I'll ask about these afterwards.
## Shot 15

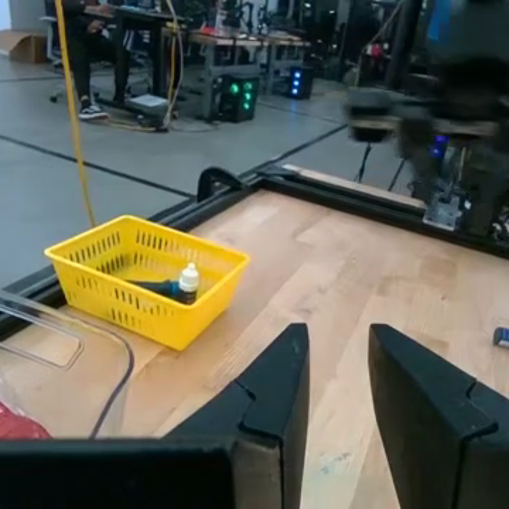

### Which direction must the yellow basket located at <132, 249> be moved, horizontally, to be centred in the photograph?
Right

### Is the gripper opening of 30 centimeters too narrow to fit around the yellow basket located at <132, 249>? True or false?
False

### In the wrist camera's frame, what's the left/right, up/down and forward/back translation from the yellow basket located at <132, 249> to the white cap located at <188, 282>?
7.4 centimeters right, 3.2 centimeters down, 5.8 centimeters back

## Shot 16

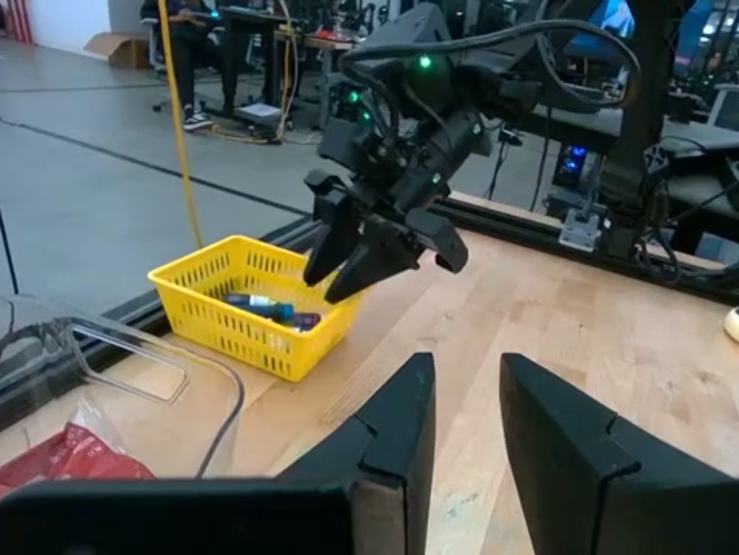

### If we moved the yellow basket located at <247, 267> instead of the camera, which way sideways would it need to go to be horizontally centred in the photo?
Right

